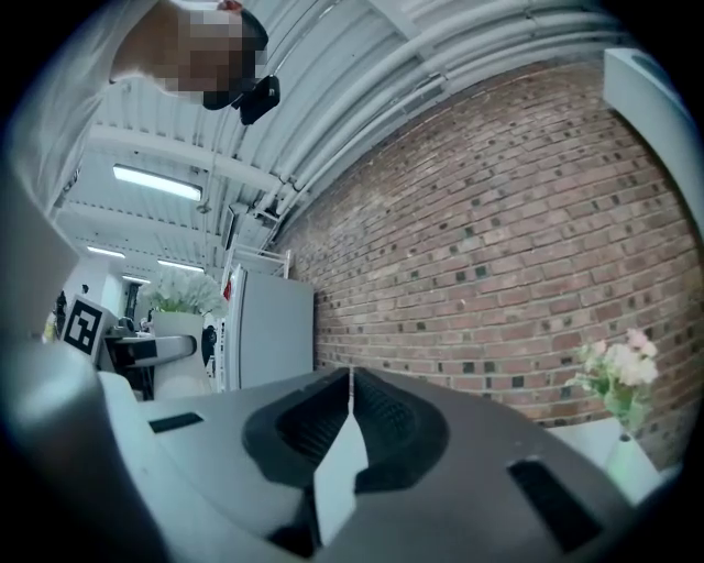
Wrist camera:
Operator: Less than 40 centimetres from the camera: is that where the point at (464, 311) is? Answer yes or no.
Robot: no
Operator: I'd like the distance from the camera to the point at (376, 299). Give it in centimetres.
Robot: The camera is 87.9 centimetres from the point at (376, 299).
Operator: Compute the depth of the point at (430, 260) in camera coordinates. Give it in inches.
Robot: The point at (430, 260) sits about 27.4 inches away.
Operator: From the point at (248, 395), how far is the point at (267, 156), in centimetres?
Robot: I get 218.8 centimetres.
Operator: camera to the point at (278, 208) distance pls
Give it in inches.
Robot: Looks like 68.2 inches.
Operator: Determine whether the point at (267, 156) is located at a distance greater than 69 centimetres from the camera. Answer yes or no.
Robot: yes
